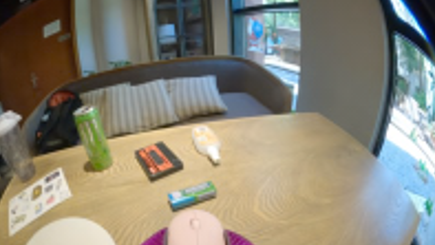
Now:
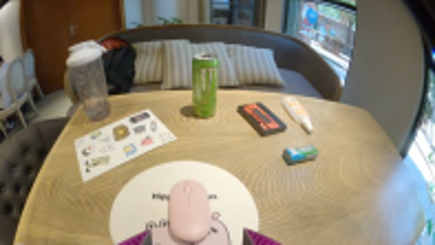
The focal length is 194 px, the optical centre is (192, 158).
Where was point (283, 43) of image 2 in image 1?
[226, 65]
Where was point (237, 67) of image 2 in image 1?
[175, 102]
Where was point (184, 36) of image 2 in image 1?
[125, 79]
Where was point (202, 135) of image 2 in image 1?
[92, 190]
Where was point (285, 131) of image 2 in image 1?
[182, 169]
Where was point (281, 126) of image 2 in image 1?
[176, 165]
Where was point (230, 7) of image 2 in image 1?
[177, 39]
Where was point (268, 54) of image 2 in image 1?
[209, 81]
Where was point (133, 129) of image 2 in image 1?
[45, 188]
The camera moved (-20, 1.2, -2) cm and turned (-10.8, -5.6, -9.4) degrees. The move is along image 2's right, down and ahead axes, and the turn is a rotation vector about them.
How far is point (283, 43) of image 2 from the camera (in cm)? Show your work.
In image 1: (226, 65)
Lens distortion: too large to triangulate
Depth by eye ≈ 118.1 cm
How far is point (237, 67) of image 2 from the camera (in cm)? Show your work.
In image 1: (175, 102)
Lens distortion: too large to triangulate
Depth by eye ≈ 109.0 cm
